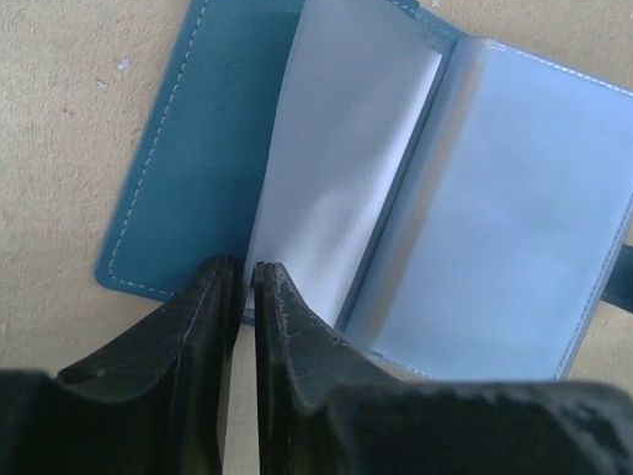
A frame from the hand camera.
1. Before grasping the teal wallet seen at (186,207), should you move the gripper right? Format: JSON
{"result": false}
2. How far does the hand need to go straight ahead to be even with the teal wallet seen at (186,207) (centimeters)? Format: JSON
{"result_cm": 1.4}
